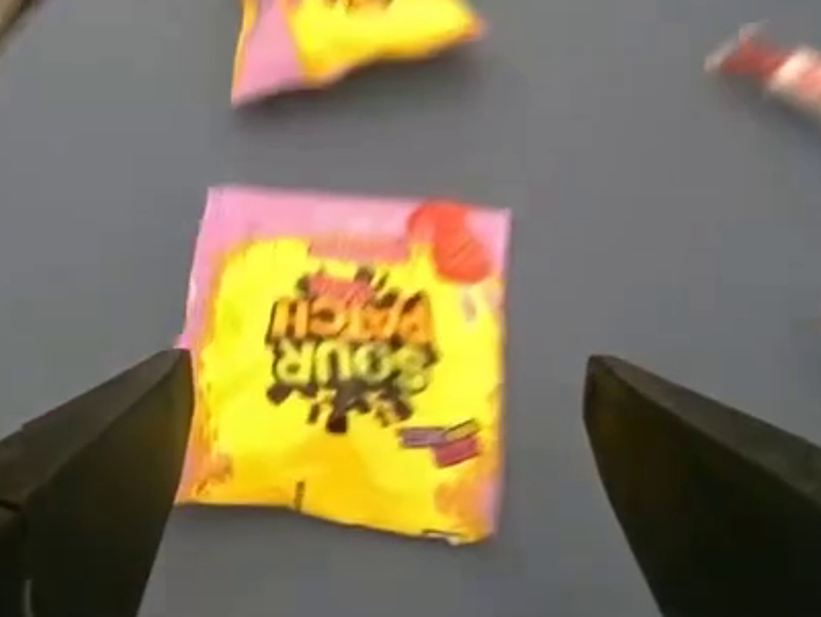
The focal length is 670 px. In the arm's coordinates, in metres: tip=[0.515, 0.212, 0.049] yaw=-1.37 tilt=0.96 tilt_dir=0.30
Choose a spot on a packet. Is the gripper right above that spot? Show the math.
Packet: pixel (340, 339)
Spot straight below the gripper: (409, 448)
Error right in the picture ~ -0.014 m
Error up in the picture ~ 0.024 m
Picture right, in the arm's axes = (cos(yaw), sin(yaw)) = (cos(-1.37), sin(-1.37)) = (0.199, -0.980)
Picture up, in the arm's axes = (-sin(yaw), cos(yaw)) = (0.980, 0.199)
Move = error right * picture right + error up * picture up = -0.014 * (0.199, -0.980) + 0.024 * (0.980, 0.199) = (0.021, 0.018) m
Goal = tip + move = (0.515, 0.212) + (0.021, 0.018) = (0.536, 0.230) m
Length of the move = sqrt(0.021**2 + 0.018**2) = 0.028 m
Lined up (within 0.02 m)? 0.028 >= 0.02, so no
